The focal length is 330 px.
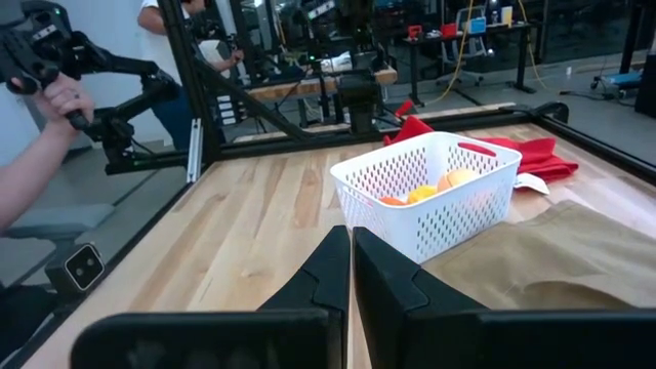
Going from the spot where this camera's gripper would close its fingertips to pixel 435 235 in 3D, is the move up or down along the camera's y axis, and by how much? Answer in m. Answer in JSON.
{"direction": "down", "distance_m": 0.036}

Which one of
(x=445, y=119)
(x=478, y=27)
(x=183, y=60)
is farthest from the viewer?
(x=478, y=27)

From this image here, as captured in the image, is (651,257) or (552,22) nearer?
(651,257)

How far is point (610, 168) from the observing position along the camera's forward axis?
49.6cm

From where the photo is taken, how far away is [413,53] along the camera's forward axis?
346.9 centimetres

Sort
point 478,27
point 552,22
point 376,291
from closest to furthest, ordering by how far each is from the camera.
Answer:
1. point 376,291
2. point 478,27
3. point 552,22

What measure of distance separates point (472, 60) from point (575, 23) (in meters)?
1.10

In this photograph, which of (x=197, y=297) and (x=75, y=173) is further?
(x=75, y=173)

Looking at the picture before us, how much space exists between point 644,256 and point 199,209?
574 mm

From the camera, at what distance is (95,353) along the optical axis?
0.115 feet

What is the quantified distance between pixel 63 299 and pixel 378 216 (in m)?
0.39

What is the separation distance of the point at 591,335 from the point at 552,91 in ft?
14.32

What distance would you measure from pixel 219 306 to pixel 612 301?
0.34 metres

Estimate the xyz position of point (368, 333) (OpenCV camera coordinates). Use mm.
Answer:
(10, 38, 83)

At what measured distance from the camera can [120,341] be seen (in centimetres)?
3.5

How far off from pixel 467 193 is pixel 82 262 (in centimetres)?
46.4

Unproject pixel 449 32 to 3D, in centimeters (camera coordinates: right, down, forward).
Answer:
(121.2, -149.1, 326.9)

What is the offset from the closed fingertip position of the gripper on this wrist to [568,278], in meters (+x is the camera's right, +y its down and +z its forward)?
(0.189, 0.060, 0.163)

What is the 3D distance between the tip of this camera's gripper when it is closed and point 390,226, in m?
0.23

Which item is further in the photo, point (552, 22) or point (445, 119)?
point (552, 22)

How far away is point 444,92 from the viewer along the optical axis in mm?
3727

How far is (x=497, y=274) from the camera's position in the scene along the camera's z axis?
317 millimetres

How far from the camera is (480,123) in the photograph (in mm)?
732

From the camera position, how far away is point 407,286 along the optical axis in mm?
66

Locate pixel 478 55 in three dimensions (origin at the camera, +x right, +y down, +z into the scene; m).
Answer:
(1.645, -1.385, 3.596)

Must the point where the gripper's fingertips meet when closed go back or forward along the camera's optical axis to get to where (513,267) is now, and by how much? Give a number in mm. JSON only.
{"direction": "forward", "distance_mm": 205}

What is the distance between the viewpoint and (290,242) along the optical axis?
0.44 meters
